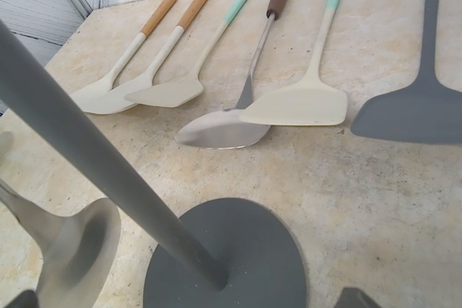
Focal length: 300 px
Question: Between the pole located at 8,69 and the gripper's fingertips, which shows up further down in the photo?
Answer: the gripper's fingertips

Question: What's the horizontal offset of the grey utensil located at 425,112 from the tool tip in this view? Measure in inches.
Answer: right 6.8 inches

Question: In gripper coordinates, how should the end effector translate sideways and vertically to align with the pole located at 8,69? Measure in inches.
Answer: left 2.6 inches, up 2.2 inches

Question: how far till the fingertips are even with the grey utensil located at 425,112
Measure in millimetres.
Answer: 147 millimetres

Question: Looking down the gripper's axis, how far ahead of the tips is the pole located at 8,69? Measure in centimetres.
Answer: 4.0 centimetres

